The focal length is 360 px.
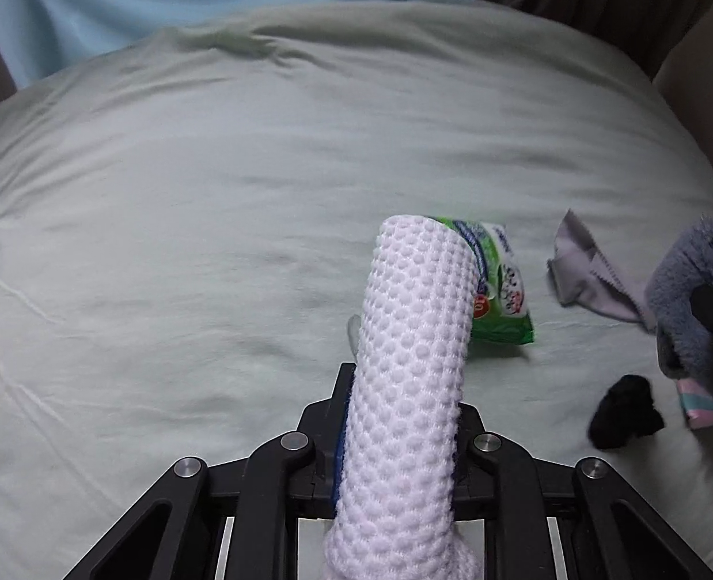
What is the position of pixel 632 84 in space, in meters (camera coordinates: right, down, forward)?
(0.548, -0.428, 0.466)

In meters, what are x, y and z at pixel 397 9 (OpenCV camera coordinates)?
(0.051, -0.430, 0.417)

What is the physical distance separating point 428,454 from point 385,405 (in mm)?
15

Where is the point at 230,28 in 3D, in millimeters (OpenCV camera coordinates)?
(-197, -382, 395)

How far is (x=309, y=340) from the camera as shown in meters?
0.23

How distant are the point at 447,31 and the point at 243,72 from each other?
0.968 feet

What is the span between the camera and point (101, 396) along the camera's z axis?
0.20 meters

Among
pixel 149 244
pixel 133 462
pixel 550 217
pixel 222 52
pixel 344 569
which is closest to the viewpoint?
pixel 344 569

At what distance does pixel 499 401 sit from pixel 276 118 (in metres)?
0.34

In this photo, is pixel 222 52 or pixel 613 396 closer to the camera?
pixel 613 396

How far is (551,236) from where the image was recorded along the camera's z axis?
0.968 ft

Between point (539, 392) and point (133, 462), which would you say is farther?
point (539, 392)

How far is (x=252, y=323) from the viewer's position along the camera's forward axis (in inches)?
9.32

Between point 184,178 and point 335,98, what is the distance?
0.610 ft

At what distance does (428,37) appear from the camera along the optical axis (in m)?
0.40

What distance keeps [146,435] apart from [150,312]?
0.09 metres

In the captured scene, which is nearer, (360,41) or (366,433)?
(366,433)

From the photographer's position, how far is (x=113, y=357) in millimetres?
213

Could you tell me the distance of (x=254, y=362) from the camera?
0.737ft

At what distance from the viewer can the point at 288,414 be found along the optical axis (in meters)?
0.21

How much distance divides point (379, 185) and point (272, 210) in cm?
9.5

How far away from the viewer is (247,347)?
22.9 cm

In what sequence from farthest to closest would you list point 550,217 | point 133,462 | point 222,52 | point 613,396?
point 222,52, point 550,217, point 613,396, point 133,462
